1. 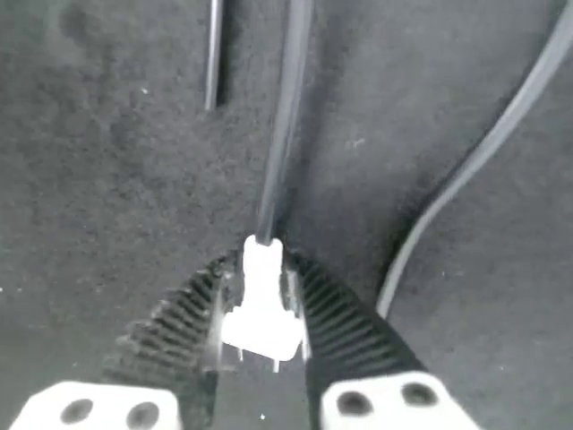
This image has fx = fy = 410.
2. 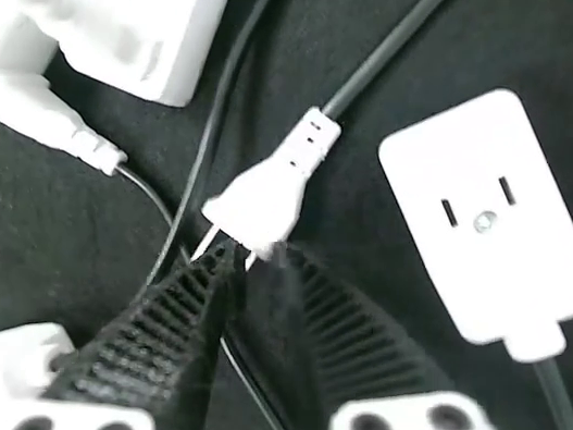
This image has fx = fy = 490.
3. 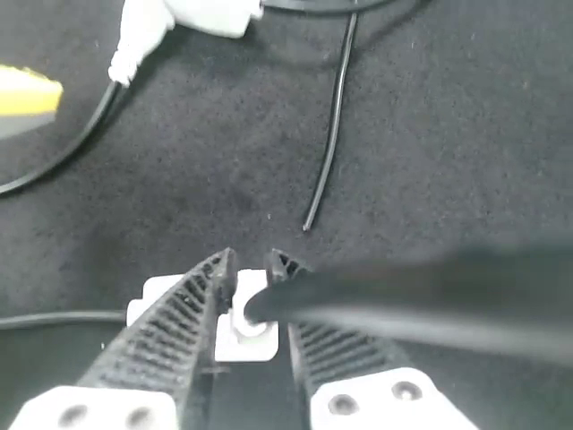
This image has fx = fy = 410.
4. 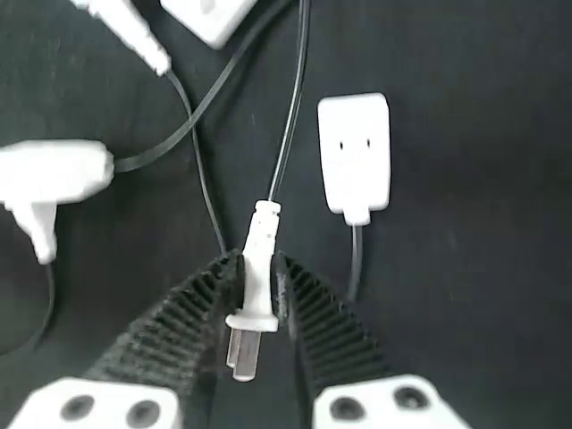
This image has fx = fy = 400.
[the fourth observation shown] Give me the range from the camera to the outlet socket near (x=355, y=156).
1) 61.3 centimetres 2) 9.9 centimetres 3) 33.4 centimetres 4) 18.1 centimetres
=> 4
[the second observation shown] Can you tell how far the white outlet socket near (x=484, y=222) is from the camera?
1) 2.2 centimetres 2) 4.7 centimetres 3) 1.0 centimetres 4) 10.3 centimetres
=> 4
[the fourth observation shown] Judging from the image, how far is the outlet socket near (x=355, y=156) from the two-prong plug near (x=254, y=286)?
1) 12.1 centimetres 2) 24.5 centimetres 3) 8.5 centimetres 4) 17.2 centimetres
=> 3
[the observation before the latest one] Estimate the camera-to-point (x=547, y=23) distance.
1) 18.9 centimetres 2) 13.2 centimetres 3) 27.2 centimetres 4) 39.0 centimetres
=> 1
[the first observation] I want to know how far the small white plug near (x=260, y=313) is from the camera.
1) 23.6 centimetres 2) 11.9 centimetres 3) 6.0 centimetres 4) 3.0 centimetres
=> 2
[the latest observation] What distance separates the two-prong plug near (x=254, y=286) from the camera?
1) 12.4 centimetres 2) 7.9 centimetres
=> 1
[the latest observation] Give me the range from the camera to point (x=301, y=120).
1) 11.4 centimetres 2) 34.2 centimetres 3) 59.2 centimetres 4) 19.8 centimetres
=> 4
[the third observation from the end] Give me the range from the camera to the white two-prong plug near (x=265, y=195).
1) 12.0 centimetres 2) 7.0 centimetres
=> 1
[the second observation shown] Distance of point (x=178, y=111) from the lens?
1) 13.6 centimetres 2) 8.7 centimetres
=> 1
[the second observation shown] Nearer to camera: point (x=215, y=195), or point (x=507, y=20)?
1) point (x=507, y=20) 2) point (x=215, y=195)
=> 1
